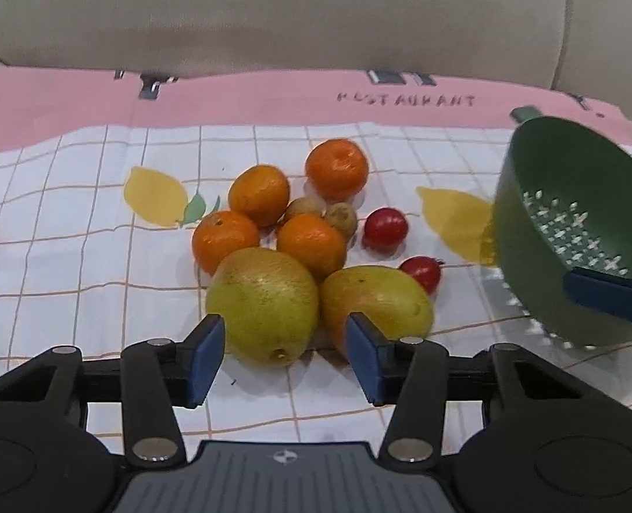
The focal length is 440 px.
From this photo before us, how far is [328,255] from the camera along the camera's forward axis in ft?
0.868

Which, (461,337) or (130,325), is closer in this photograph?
(130,325)

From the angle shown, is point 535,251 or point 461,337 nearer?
point 535,251

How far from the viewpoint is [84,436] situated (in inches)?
2.35

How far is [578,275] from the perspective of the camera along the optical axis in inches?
7.54

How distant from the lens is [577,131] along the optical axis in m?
0.317

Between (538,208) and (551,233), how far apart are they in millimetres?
27

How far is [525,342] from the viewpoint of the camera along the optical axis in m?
0.283

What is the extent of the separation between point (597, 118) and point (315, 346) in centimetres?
51.8

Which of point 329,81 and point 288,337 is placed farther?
point 329,81

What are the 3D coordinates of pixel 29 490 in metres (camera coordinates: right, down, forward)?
(-0.039, 0.034, 0.045)

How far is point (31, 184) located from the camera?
31.2cm

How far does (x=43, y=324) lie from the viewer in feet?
0.803

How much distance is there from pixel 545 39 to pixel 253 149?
459 mm

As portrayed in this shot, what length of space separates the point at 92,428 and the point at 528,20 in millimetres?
653

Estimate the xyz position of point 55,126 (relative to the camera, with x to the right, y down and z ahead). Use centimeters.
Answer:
(-25.4, -12.3, 35.5)

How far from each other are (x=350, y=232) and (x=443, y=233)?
0.267 feet

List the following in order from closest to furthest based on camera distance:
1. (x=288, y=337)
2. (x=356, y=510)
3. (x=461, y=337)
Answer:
(x=356, y=510)
(x=288, y=337)
(x=461, y=337)

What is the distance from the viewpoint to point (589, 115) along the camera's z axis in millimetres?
496

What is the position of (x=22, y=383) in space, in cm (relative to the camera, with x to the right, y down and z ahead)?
(-6.3, 2.9, 7.6)

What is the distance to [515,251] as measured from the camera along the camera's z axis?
262mm

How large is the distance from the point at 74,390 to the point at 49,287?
0.226 metres

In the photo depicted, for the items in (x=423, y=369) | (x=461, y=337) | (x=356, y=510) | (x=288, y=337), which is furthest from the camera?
(x=461, y=337)
